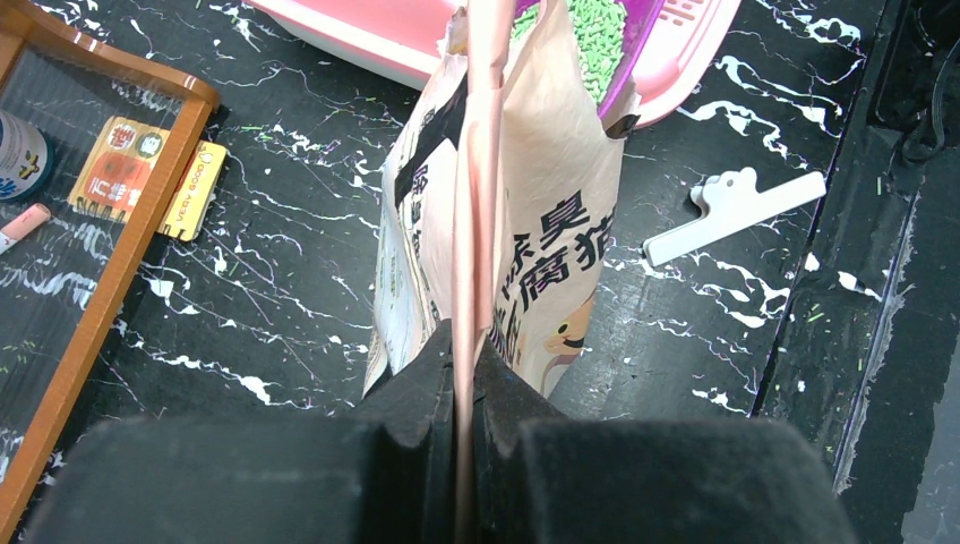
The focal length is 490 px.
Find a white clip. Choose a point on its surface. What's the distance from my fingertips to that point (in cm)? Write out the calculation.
Where the fingertips would meet: at (463, 335), depth ≈ 14.9 cm
White clip: at (735, 206), depth ≈ 36.7 cm
Ahead = object depth − fingertip depth = 36.7 − 14.9 = 21.8 cm
Right of the fingertips ≈ 20.2 cm
Down from the fingertips ≈ -7.1 cm
Straight-line distance = √(ahead² + right² + down²) = √(21.8² + 20.2² + (-7.1)²) = 30.6 cm
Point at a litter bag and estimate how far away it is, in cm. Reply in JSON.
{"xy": [562, 141], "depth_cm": 14.9}
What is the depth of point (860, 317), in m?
0.366
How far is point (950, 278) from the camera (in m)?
0.368
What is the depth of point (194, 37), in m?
0.410
